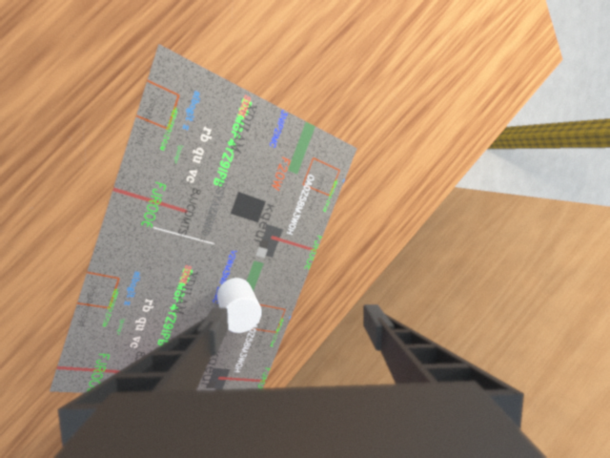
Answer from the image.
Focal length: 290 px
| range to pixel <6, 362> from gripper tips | 31.0 cm. |
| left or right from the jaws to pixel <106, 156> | Left. |
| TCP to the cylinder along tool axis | 13.9 cm. |
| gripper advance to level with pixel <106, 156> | 13.4 cm. |
